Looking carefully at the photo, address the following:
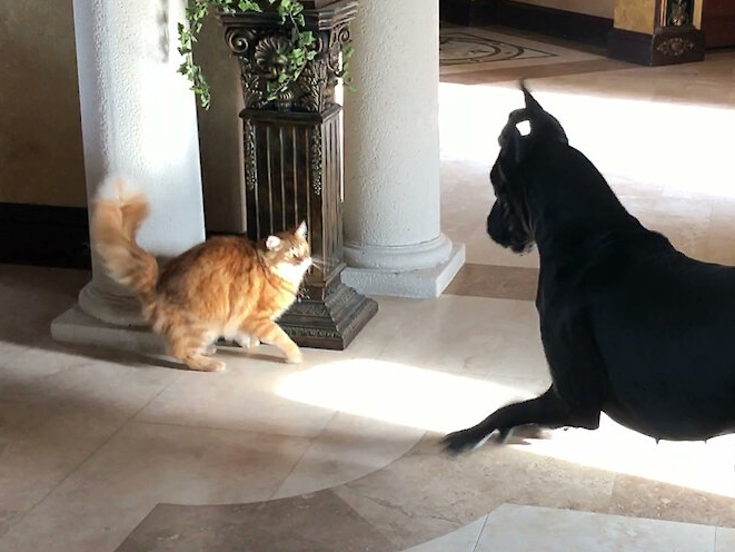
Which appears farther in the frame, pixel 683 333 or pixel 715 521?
pixel 715 521

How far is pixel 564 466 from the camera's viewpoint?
3476mm

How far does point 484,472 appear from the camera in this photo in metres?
3.46

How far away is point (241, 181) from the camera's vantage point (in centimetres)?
486

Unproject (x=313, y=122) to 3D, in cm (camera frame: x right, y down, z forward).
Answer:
(-17, -47, 411)

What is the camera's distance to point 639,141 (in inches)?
275

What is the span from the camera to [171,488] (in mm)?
3415

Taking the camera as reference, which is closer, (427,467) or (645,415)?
(645,415)

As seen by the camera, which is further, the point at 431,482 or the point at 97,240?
the point at 97,240

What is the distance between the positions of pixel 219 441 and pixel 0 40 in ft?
6.75

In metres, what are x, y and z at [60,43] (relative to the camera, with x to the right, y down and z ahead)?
(-1.11, -0.84, 4.90)

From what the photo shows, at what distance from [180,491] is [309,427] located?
0.47 meters

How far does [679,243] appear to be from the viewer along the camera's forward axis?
17.3ft

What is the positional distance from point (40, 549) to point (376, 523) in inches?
30.6

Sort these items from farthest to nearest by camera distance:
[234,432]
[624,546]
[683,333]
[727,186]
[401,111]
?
[727,186], [401,111], [234,432], [624,546], [683,333]

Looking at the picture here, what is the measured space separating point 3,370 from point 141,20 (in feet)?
3.78

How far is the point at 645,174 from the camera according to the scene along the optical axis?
635 cm

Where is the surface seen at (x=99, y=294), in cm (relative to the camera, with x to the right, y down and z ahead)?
(-87, 6, 440)

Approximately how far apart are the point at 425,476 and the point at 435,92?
1696mm

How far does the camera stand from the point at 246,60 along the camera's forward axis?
4075mm

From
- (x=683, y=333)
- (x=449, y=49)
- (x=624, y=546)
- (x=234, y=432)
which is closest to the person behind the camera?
(x=683, y=333)

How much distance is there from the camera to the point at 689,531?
3128 millimetres

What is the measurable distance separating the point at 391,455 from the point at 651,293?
127 cm
